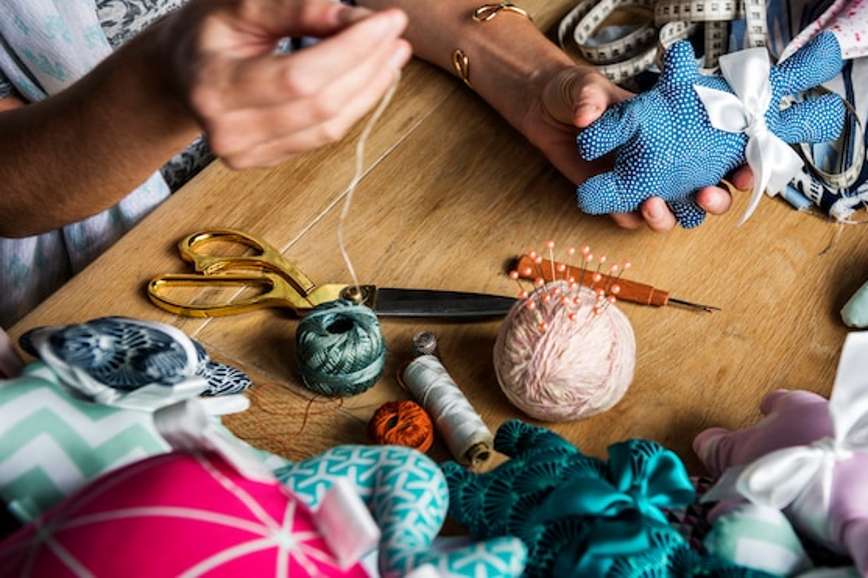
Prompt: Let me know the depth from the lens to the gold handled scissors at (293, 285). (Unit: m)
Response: 0.976 m.

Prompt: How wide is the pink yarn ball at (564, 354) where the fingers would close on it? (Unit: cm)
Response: 8.1 cm.

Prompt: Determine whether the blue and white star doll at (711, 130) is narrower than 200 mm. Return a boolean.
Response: True

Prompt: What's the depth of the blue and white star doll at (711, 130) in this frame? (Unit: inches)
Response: 38.2 in.

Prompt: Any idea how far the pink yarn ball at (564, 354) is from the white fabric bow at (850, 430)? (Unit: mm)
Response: 166 mm.

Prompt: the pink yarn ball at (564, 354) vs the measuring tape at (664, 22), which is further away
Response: The measuring tape.

